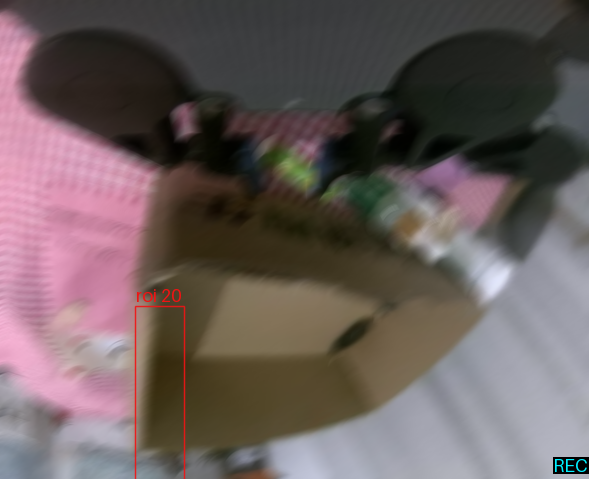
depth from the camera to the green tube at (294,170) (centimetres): 16.6
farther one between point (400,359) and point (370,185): point (400,359)
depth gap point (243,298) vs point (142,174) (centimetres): 9.5
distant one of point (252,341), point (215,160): point (252,341)
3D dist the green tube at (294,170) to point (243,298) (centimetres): 12.2
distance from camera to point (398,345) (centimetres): 27.9
